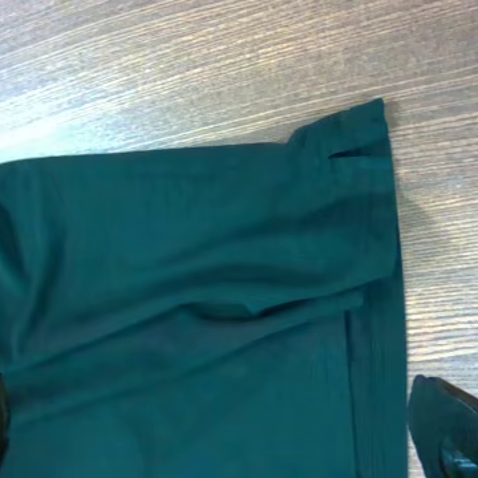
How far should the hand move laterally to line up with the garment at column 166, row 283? Left: 3.8 cm
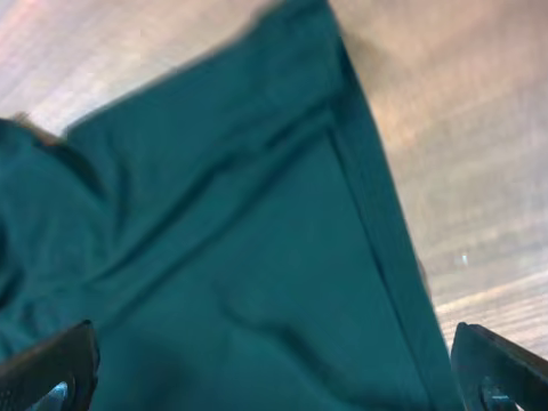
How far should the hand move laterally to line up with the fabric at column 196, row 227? Left: 8.3 cm
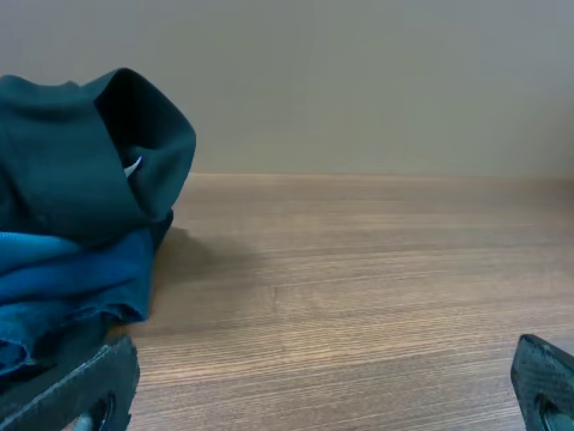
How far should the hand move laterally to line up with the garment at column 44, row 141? Left: 19.1 cm
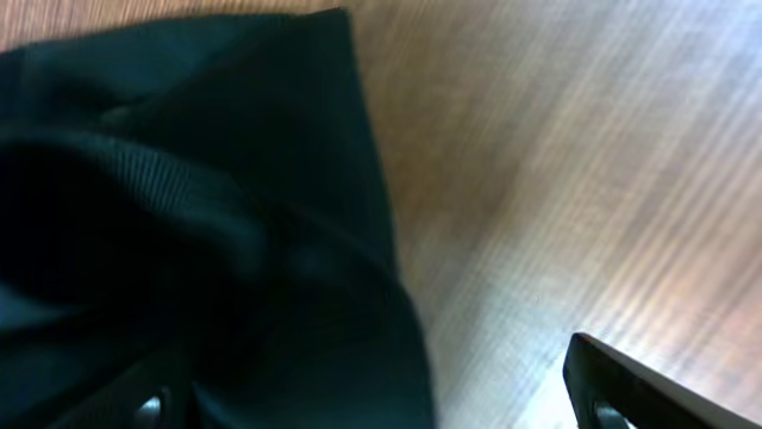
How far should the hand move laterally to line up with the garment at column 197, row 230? Left: 6.7 cm
